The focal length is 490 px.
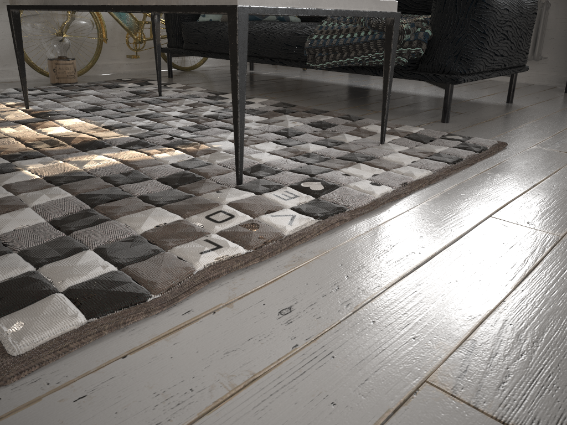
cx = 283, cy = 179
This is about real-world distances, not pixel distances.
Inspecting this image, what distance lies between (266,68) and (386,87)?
9.21 feet

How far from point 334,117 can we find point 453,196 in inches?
40.0

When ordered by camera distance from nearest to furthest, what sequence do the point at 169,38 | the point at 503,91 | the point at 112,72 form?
the point at 503,91 → the point at 169,38 → the point at 112,72

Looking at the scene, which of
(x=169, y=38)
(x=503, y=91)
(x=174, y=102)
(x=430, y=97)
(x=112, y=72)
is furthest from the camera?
(x=112, y=72)

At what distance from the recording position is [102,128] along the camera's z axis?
6.27 feet

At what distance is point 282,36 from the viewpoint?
274 cm

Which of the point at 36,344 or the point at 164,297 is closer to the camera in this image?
the point at 36,344

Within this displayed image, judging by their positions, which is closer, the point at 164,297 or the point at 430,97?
the point at 164,297

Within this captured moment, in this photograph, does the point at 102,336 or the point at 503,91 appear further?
the point at 503,91

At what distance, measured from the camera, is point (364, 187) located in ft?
4.17

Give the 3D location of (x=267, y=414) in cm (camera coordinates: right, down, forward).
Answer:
(-2, 28, 57)

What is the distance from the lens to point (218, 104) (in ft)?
8.09

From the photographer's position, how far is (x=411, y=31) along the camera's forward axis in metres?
2.19

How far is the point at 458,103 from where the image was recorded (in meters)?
2.77

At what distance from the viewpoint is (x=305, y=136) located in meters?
1.86

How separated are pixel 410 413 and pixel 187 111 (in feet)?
6.24

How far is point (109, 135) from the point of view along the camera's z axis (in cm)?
178

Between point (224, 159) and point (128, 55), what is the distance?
273cm

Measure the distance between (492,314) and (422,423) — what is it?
0.28 metres

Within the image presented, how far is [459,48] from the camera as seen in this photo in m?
2.13

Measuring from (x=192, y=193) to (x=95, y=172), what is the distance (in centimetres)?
33

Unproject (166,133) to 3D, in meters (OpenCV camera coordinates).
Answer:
(-0.43, -0.17, 1.83)

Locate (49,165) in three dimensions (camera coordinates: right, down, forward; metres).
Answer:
(-0.68, -0.04, 1.43)
